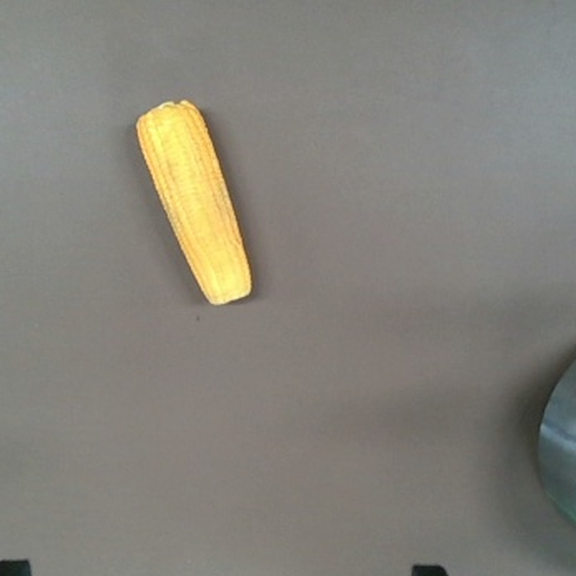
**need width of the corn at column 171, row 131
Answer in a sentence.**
Width-wise, the corn at column 171, row 131 comes in at 1.9 inches.

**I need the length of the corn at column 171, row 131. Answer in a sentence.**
Lengthwise, the corn at column 171, row 131 comes in at around 6.0 inches.

